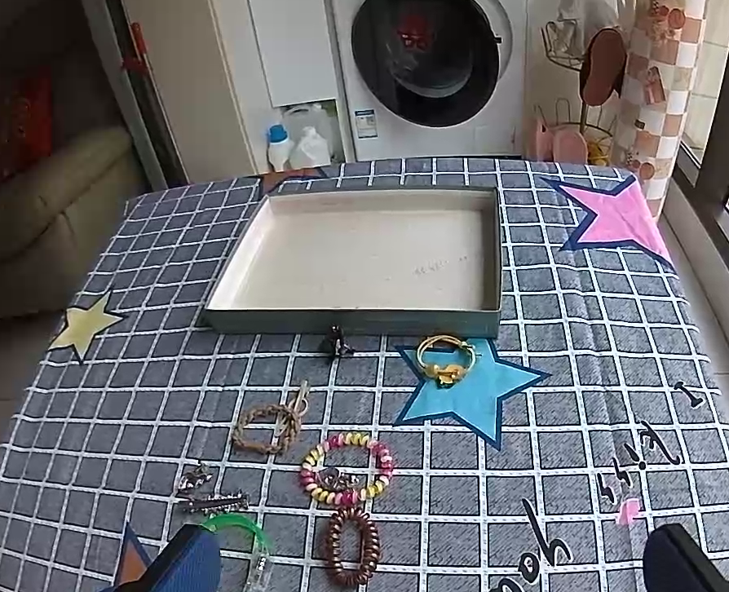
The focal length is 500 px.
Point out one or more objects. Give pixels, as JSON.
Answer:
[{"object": "brown coil tie", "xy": [351, 546]}]

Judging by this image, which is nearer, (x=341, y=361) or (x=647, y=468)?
(x=647, y=468)

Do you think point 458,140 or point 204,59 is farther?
point 458,140

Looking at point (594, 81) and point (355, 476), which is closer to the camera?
point (355, 476)

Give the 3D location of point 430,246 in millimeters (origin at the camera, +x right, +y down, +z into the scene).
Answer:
(72, -56, 555)

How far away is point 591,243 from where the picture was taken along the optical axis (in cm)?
53.1

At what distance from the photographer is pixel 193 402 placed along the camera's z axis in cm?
45.5

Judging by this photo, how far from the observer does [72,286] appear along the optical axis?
1.293 m

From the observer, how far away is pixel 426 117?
5.010ft

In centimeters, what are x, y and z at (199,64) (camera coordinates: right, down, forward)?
(-46.9, -65.7, 124.7)

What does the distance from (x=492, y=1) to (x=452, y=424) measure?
1.405 m

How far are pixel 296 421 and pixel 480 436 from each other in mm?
154

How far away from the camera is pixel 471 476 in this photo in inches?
14.03

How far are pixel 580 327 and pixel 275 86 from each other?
1.505 metres

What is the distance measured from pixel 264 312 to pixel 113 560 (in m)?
0.268

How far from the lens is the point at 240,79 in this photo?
1386 mm

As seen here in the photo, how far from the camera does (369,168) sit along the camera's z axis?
707 millimetres

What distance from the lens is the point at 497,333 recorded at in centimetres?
44.5
